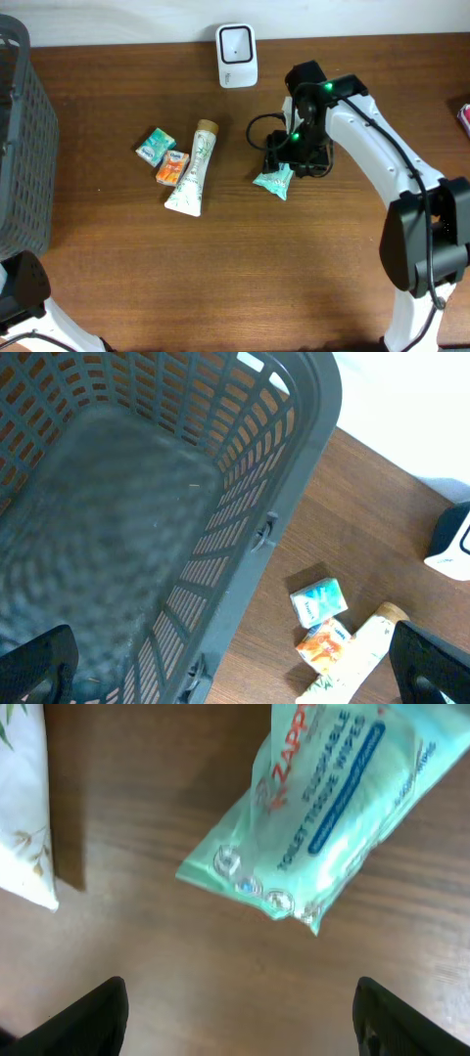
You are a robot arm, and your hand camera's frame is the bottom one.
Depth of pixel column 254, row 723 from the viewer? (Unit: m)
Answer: 0.146 m
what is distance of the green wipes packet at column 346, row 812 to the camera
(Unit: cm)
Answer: 11.3 cm
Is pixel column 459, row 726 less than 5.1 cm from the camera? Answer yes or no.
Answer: no
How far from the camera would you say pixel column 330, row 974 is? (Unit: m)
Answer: 0.197 m
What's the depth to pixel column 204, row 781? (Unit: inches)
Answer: 6.6 in
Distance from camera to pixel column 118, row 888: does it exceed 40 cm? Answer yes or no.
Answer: no
